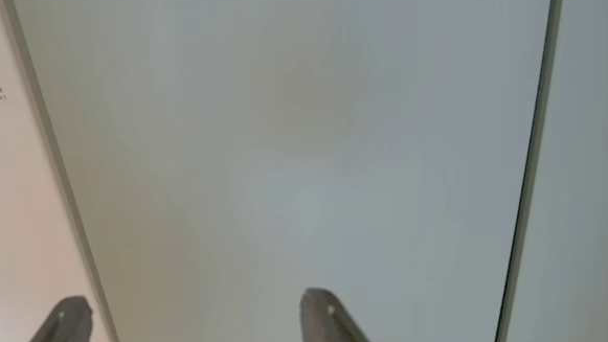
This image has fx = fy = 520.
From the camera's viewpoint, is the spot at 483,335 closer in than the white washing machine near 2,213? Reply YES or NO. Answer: NO
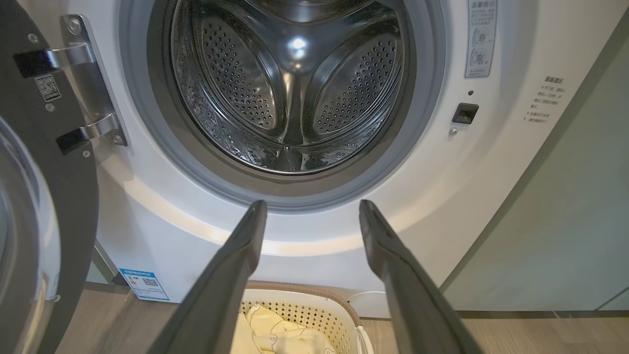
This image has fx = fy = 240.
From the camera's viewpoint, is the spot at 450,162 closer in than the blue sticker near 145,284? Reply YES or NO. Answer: YES
